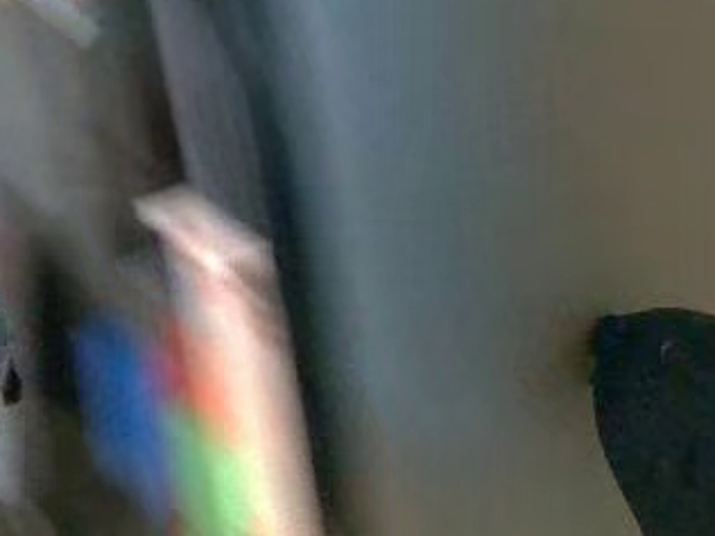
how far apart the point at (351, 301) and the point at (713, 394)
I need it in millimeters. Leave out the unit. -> 34
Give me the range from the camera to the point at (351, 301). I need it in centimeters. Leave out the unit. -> 9.5
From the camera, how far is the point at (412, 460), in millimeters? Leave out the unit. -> 99
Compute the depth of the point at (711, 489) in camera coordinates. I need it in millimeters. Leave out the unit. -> 80
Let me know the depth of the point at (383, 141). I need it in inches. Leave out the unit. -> 3.6
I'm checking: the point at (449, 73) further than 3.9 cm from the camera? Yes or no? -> yes
